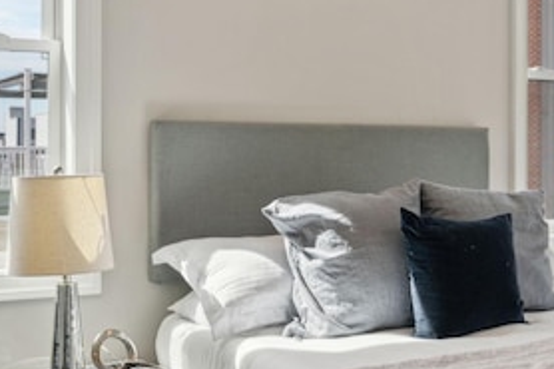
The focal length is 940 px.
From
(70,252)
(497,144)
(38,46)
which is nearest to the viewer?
(70,252)

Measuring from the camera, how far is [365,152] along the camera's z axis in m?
3.92

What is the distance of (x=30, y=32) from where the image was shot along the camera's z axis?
11.5 feet

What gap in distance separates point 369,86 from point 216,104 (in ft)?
2.43

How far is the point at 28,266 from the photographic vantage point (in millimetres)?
2956

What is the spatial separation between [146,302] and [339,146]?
0.99 metres

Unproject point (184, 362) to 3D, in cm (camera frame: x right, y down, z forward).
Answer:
(-32, 61, 328)

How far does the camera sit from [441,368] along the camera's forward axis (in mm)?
2519

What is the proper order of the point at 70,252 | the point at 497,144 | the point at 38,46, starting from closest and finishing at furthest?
the point at 70,252 < the point at 38,46 < the point at 497,144

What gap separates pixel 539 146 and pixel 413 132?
3.10 feet

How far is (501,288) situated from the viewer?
122 inches

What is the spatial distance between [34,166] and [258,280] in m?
0.97

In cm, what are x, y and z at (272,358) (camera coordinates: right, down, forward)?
(-1, 52, 280)

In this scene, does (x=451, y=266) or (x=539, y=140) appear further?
(x=539, y=140)

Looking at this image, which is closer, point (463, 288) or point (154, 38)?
point (463, 288)

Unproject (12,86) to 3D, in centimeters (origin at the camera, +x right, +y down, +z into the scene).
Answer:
(-94, -35, 348)

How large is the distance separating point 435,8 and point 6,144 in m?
1.95

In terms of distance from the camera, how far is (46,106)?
3524 millimetres

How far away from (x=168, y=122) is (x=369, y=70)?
99 centimetres

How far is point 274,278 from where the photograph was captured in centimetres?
321

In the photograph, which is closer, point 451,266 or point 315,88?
point 451,266

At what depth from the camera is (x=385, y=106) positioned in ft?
13.4

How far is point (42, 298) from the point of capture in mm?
3414
